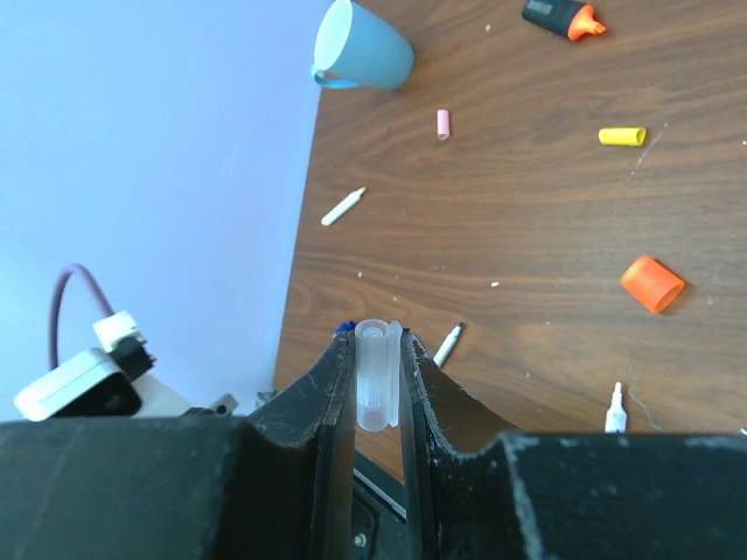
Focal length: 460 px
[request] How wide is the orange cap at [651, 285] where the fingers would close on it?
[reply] 3.3 cm
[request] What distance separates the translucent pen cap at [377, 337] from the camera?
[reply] 13.9 cm
